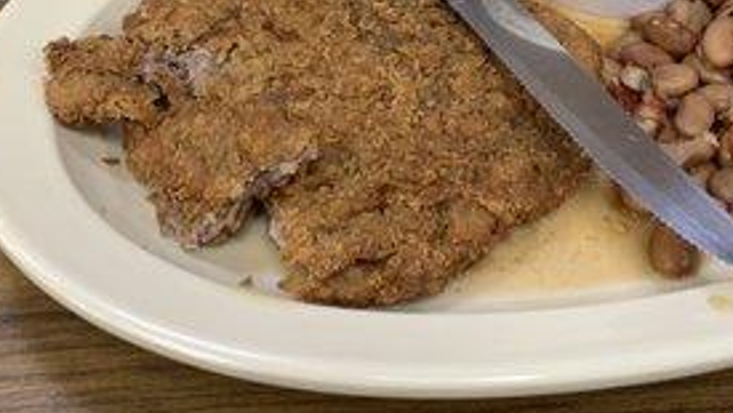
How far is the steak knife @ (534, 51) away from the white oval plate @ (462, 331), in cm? 9.6
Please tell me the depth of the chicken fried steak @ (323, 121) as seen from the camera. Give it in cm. 48.4
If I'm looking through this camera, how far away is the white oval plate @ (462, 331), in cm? 43.5
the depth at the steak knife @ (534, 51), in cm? 50.6
